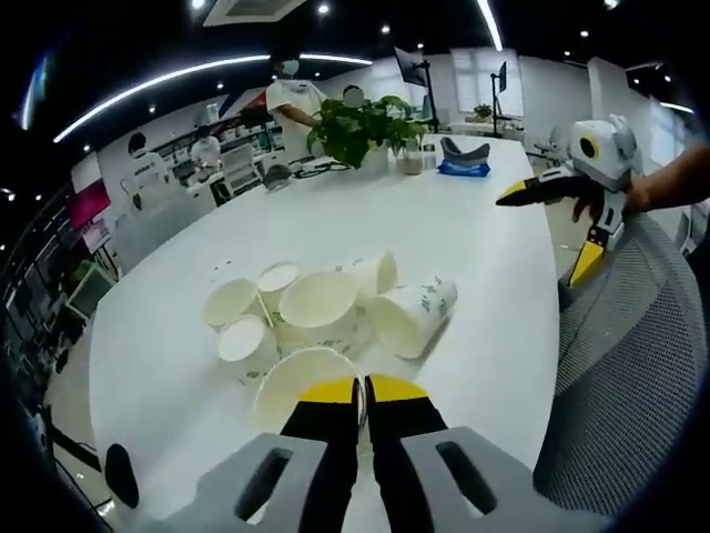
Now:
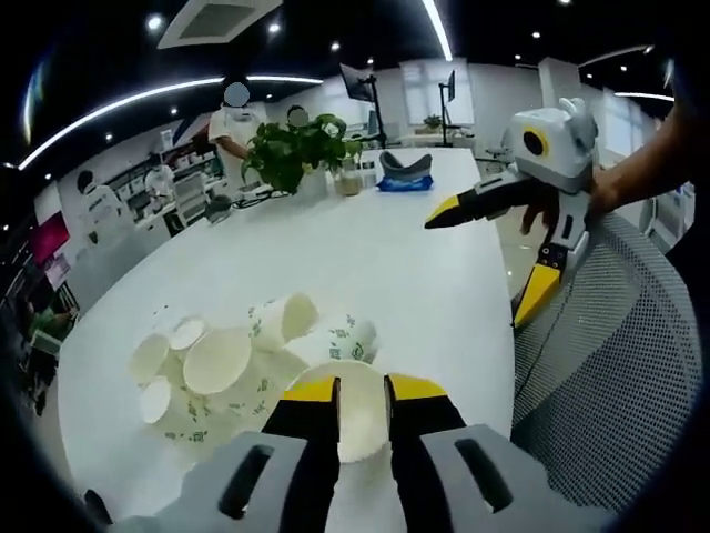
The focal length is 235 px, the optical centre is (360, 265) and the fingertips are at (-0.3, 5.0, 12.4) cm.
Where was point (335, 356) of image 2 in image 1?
[426, 308]
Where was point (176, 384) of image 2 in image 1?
[265, 324]
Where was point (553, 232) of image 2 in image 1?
[598, 219]
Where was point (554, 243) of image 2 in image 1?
[599, 227]
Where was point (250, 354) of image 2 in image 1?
[355, 295]
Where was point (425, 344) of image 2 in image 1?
[491, 311]
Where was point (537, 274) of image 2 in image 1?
[587, 249]
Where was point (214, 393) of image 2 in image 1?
[316, 327]
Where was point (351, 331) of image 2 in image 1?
[438, 288]
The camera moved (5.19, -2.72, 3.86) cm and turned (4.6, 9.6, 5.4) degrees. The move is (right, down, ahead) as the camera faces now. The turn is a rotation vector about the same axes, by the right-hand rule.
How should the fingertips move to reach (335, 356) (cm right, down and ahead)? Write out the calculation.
Match in image 1: (426, 308)
Lens distortion: too large to triangulate
Depth ≈ 18.1 cm
Right of the camera ≈ -2.0 cm
Down from the camera ≈ 7.5 cm
Offset = (right, down, depth) − fingertips = (-2.0, 7.5, 18.1) − (-0.3, 5.0, 12.4) = (-1.7, 2.5, 5.7) cm
Between the fingers? no
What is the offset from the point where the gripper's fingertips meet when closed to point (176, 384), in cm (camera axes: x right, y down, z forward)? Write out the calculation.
Match in image 1: (265, 324)
Lens distortion: too large to triangulate
Depth ≈ 14.8 cm
Right of the camera ≈ -17.2 cm
Down from the camera ≈ 11.2 cm
Offset = (right, down, depth) − fingertips = (-17.2, 11.2, 14.8) − (-0.3, 5.0, 12.4) = (-16.9, 6.2, 2.4) cm
Between the fingers? no
